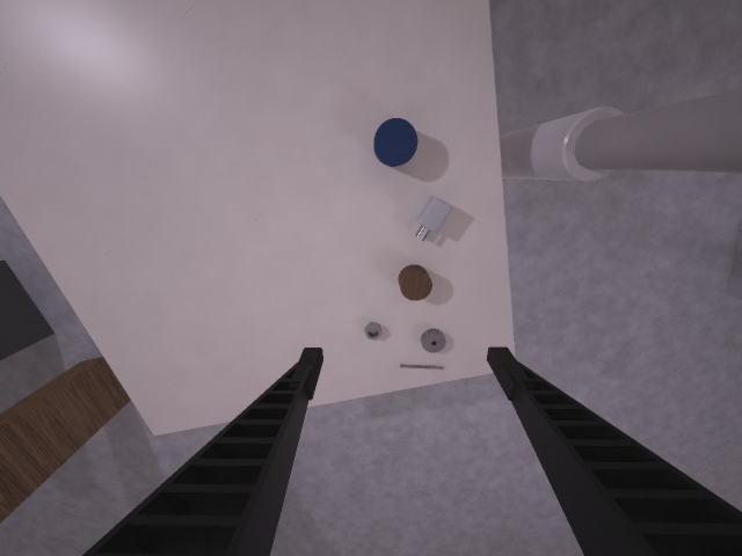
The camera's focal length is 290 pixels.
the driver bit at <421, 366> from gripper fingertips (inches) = 16.3
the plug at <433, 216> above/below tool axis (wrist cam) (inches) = 0.5 up
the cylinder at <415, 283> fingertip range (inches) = 12.1
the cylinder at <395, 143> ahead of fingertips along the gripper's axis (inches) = 11.4
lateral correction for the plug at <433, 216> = right
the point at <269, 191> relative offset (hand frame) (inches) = 6.7 left, 1.6 up, 12.8 forward
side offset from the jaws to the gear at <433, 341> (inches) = 3.2 right
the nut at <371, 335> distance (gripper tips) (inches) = 14.5
